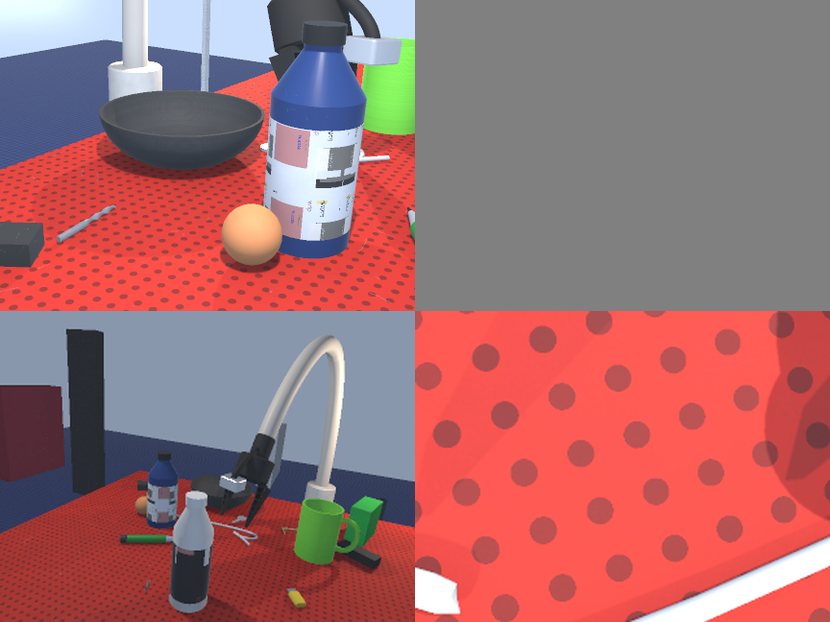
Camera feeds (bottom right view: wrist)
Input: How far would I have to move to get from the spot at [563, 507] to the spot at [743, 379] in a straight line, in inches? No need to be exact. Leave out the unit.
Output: 2
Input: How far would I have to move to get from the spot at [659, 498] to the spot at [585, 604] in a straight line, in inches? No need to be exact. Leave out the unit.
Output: 1
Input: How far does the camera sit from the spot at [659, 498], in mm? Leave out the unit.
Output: 115
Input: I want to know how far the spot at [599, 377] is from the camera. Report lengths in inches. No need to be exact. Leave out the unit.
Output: 4
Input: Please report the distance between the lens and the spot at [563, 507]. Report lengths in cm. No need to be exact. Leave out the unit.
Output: 11
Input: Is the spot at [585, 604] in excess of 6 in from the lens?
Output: Nope
